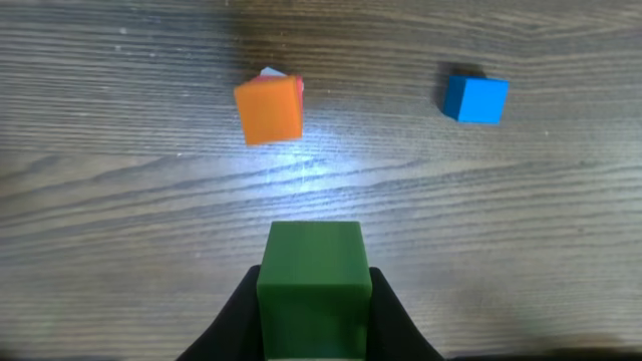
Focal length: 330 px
Input: With col = 1 - int(2 * x / width), which index would the blue cube at x=476, y=98 get, column 0 or column 1?
Output: Column 0
Input: Using only one horizontal arrow key, which one, right or left, walks a crosshair from the blue cube at x=476, y=98 onto the orange cube at x=268, y=110?
Output: Left
